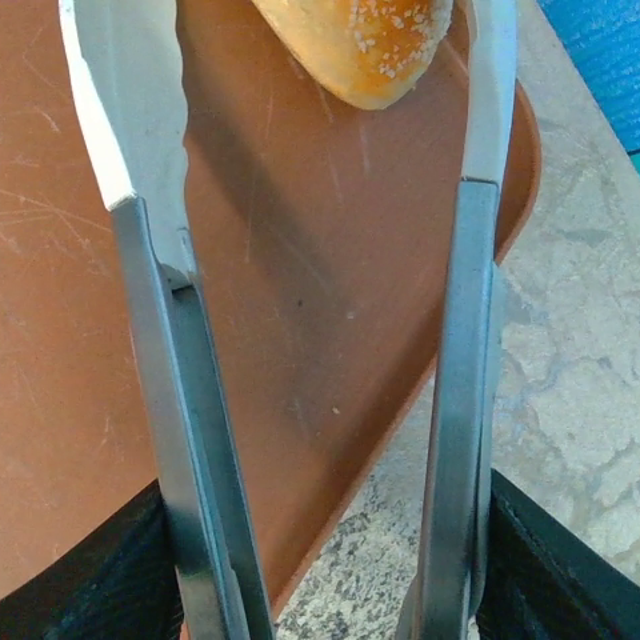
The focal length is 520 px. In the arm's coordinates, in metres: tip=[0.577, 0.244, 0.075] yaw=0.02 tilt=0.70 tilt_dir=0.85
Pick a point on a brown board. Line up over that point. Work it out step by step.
Brown board: at (323, 199)
Spot straight below the gripper: (329, 495)
Error right in the picture ~ 0.027 m
Error up in the picture ~ 0.068 m
Picture right, in the arm's axes = (cos(yaw), sin(yaw)) = (cos(0.02), sin(0.02)) = (1.000, 0.020)
Picture up, in the arm's axes = (-sin(yaw), cos(yaw)) = (-0.020, 1.000)
Move = error right * picture right + error up * picture up = 0.027 * (1.000, 0.020) + 0.068 * (-0.020, 1.000) = (0.026, 0.069) m
Goal = tip + move = (0.577, 0.244) + (0.026, 0.069) = (0.603, 0.313) m
Length of the move = sqrt(0.026**2 + 0.069**2) = 0.074 m
Lined up to begin with (within 0.02 m)? 0.074 >= 0.02, so no
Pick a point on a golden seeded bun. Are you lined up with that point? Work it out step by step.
Golden seeded bun: at (367, 50)
Spot straight below the gripper: (329, 495)
Error right in the picture ~ 0.023 m
Error up in the picture ~ 0.098 m
Picture right, in the arm's axes = (cos(yaw), sin(yaw)) = (cos(0.02), sin(0.02)) = (1.000, 0.020)
Picture up, in the arm's axes = (-sin(yaw), cos(yaw)) = (-0.020, 1.000)
Move = error right * picture right + error up * picture up = 0.023 * (1.000, 0.020) + 0.098 * (-0.020, 1.000) = (0.021, 0.098) m
Goal = tip + move = (0.577, 0.244) + (0.021, 0.098) = (0.598, 0.342) m
Length of the move = sqrt(0.021**2 + 0.098**2) = 0.100 m
Lined up (within 0.02 m)? 0.100 >= 0.02, so no
